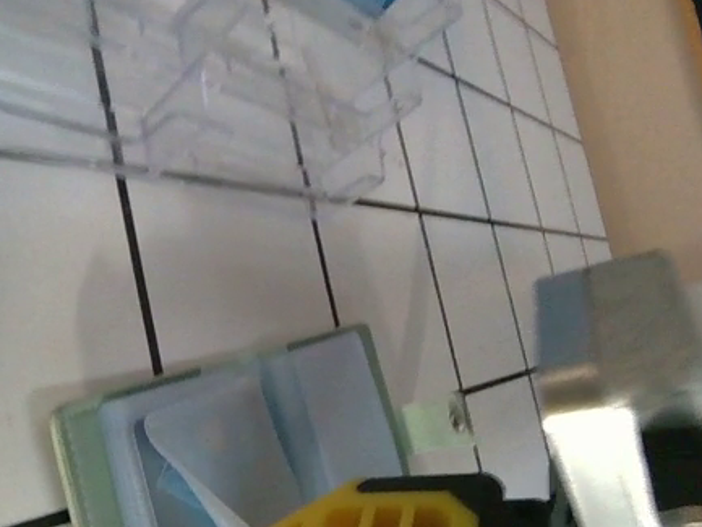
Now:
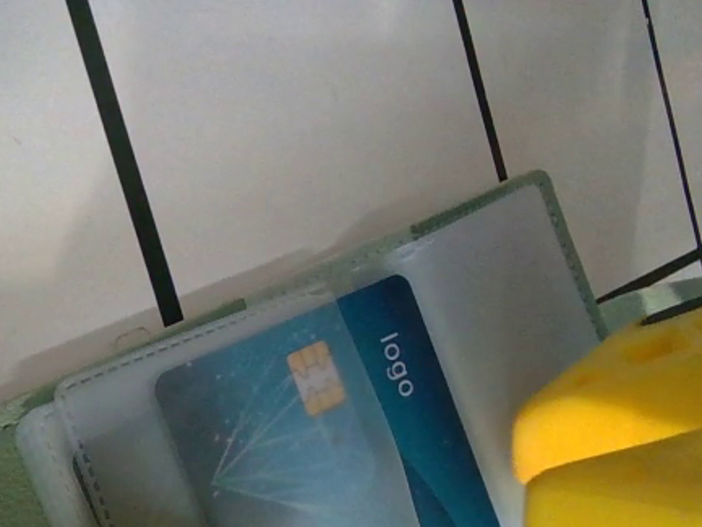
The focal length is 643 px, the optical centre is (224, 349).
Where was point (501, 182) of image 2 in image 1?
[337, 327]
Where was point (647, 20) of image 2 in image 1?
[427, 252]
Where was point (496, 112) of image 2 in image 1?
[335, 292]
